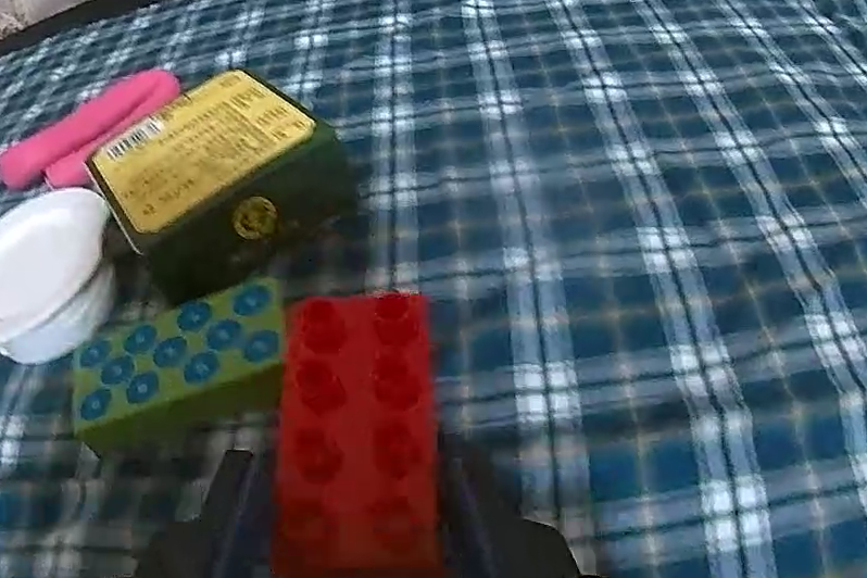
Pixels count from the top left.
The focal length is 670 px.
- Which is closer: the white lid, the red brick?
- The red brick
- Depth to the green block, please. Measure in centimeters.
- Approx. 15.9 centimetres
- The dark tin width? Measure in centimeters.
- Approx. 6.4 centimetres
